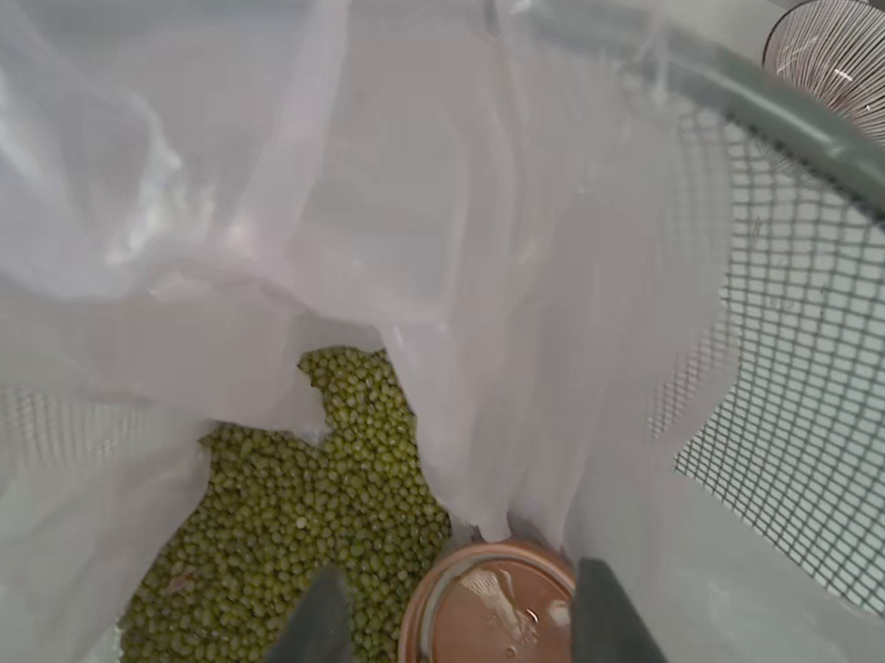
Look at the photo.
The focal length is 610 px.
Are the jaws nearer the striped bowl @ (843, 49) or the orange lid?
Answer: orange lid
